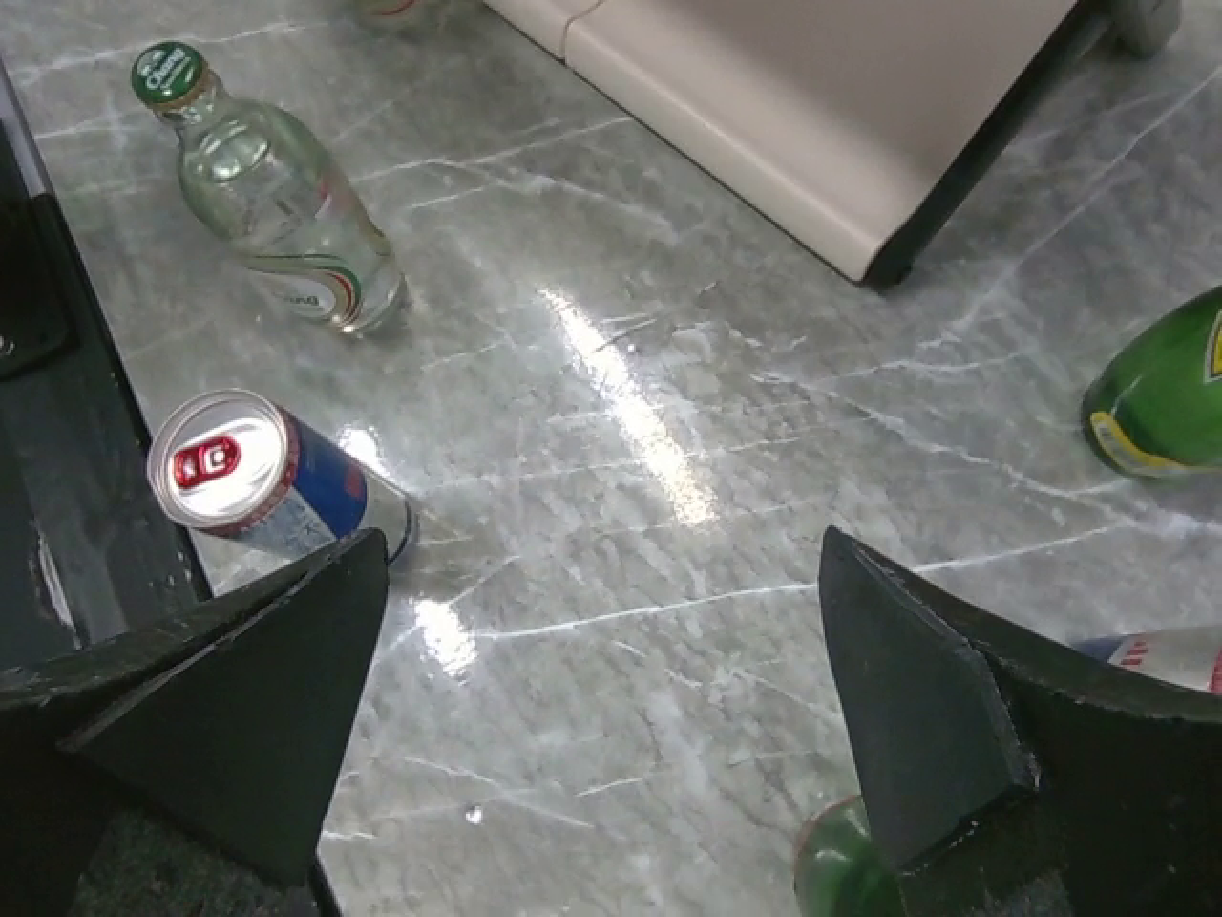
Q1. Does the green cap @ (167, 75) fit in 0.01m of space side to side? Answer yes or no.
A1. no

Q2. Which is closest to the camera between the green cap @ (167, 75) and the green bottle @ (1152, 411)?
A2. green cap

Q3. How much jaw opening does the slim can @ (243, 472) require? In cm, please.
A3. 5.1

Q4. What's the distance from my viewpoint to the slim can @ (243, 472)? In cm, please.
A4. 26.1

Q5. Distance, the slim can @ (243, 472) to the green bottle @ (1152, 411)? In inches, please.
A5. 14.4

